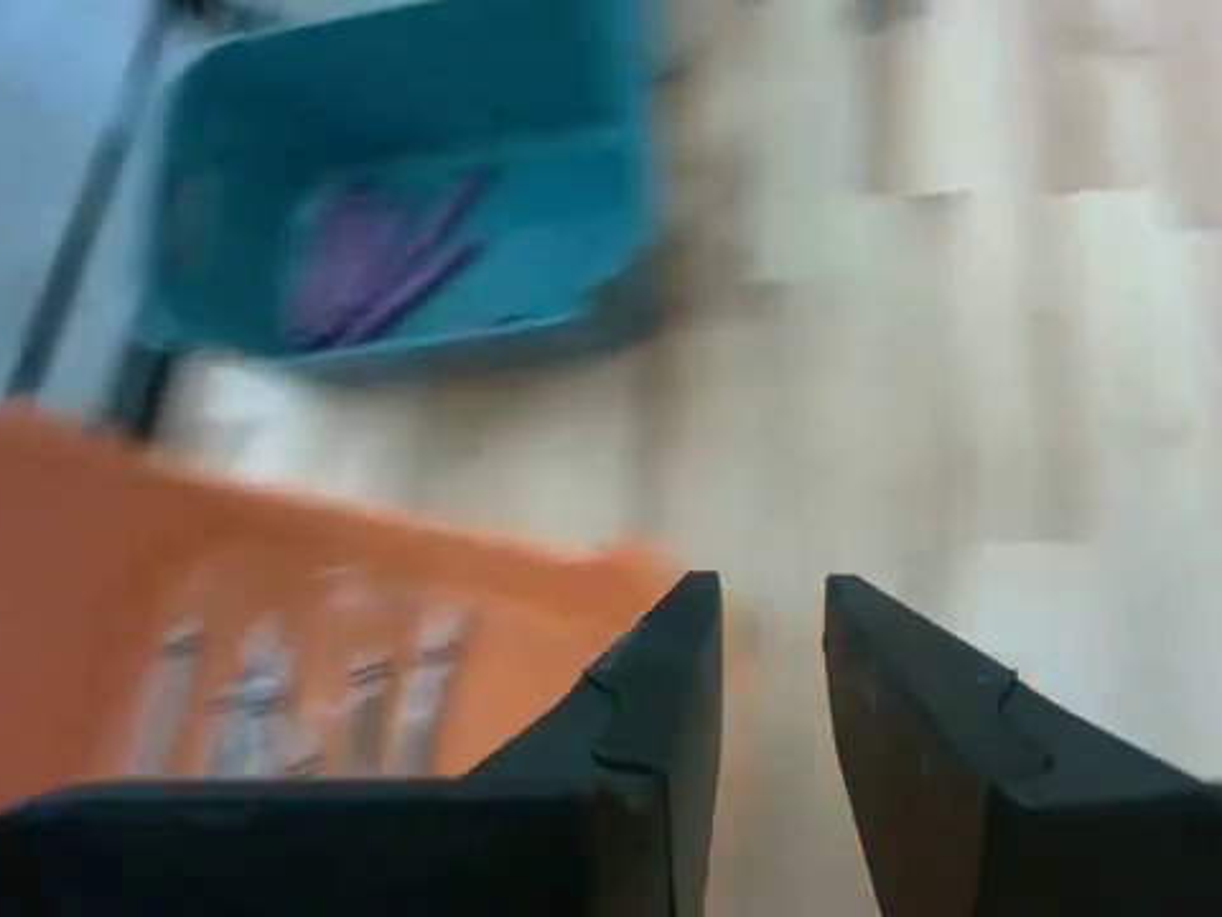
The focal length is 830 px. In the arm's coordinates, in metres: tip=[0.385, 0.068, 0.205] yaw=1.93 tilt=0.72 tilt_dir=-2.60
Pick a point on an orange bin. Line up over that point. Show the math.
Orange bin: pixel (85, 546)
Spot straight below the gripper: (819, 716)
Gap right in the image ~ -0.265 m
Gap up in the image ~ 0.058 m
Image right, in the arm's axes = (cos(yaw), sin(yaw)) = (cos(1.93), sin(1.93)) = (-0.352, 0.936)
Image up, in the arm's axes = (-sin(yaw), cos(yaw)) = (-0.936, -0.352)
Move = gap right * image right + gap up * image up = -0.265 * (-0.352, 0.936) + 0.058 * (-0.936, -0.352) = (0.039, -0.268) m
New position = tip + move = (0.385, 0.068) + (0.039, -0.268) = (0.424, -0.200) m
Distance to move = sqrt(0.039**2 + (-0.268)**2) = 0.271 m
Lined up already (within 0.02 m)? 0.271 >= 0.02, so no
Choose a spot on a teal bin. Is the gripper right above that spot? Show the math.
Teal bin: pixel (400, 100)
Spot straight below the gripper: (819, 716)
Gap right in the image ~ -0.172 m
Gap up in the image ~ 0.263 m
Image right, in the arm's axes = (cos(yaw), sin(yaw)) = (cos(1.93), sin(1.93)) = (-0.352, 0.936)
Image up, in the arm's axes = (-sin(yaw), cos(yaw)) = (-0.936, -0.352)
Move = gap right * image right + gap up * image up = -0.172 * (-0.352, 0.936) + 0.263 * (-0.936, -0.352) = (-0.186, -0.254) m
New position = tip + move = (0.385, 0.068) + (-0.186, -0.254) = (0.199, -0.186) m
Distance to move = sqrt((-0.186)**2 + (-0.254)**2) = 0.315 m
Lined up (within 0.02 m)? 0.315 >= 0.02, so no
